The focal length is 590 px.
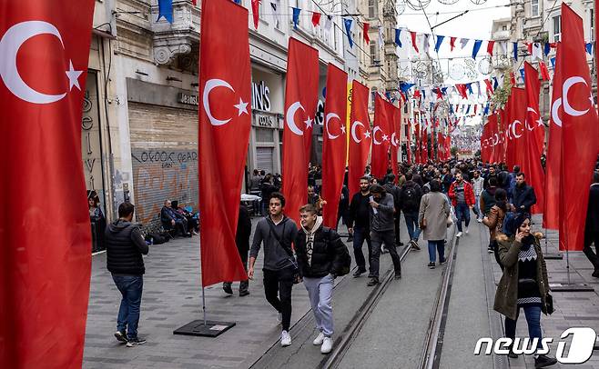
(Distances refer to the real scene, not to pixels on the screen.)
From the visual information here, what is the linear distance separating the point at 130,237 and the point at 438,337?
12.8 feet

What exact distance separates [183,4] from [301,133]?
8933 mm

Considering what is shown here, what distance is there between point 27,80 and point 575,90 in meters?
7.64

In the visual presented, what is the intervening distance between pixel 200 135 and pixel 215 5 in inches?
67.5

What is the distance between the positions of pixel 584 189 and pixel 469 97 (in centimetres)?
3445

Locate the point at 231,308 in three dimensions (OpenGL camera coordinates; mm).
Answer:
(-1036, -1898, -9000)

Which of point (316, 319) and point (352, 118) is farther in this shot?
point (352, 118)

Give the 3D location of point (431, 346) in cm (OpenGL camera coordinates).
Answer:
(152, -187, -677)

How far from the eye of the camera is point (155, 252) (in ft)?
49.7

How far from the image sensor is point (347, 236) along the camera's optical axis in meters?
16.9

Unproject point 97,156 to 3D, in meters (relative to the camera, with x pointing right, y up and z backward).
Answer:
(-5.32, 0.73, -15.55)

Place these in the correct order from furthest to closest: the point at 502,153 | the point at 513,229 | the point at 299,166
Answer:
the point at 502,153 > the point at 299,166 > the point at 513,229

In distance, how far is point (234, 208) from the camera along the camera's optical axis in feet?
25.8

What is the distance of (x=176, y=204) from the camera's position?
18141 millimetres

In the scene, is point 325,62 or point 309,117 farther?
point 325,62

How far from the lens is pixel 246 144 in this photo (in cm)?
806

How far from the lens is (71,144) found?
357 cm

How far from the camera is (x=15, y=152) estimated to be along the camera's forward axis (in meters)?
3.30

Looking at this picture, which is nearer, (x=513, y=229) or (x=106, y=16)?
(x=513, y=229)

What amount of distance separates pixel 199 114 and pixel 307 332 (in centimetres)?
313

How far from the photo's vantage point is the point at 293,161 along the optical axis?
1014 cm

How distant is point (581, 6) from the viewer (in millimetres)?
42625

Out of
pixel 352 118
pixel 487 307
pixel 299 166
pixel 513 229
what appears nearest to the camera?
pixel 513 229
